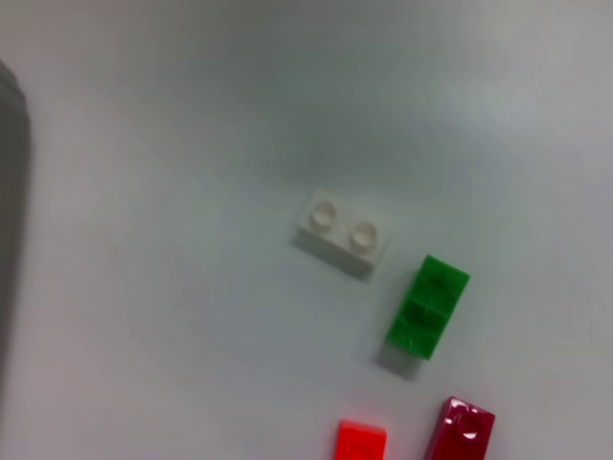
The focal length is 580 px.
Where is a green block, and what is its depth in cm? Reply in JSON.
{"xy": [426, 309], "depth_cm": 19.6}
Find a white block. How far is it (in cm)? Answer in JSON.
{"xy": [343, 235], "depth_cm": 20.6}
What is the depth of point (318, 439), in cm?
20.1
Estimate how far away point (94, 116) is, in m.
0.231
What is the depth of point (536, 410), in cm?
19.8
